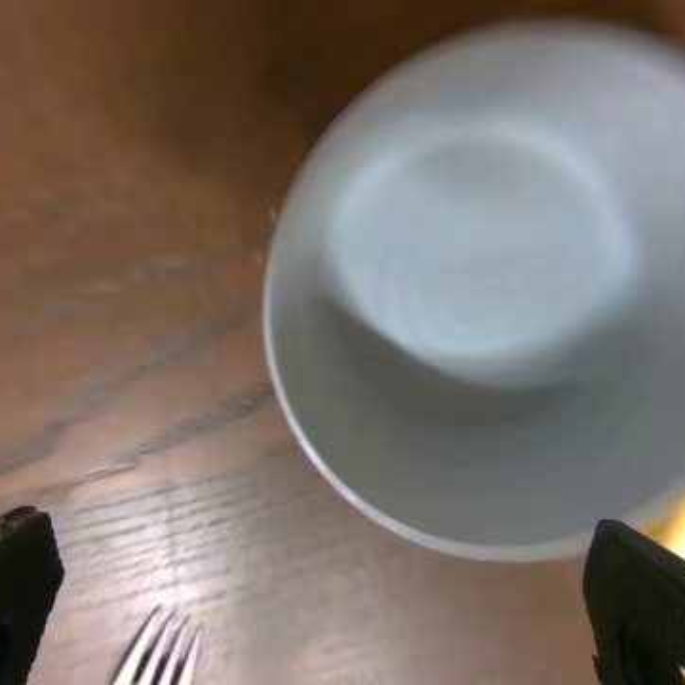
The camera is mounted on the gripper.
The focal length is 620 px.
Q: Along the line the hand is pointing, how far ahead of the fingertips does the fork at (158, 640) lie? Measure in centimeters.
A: 6.9 centimeters.
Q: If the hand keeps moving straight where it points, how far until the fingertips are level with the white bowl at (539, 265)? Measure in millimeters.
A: 99 millimeters.
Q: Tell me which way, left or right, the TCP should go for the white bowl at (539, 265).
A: Right.
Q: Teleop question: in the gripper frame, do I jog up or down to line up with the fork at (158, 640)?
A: Down.
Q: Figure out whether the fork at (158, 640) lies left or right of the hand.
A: Left.
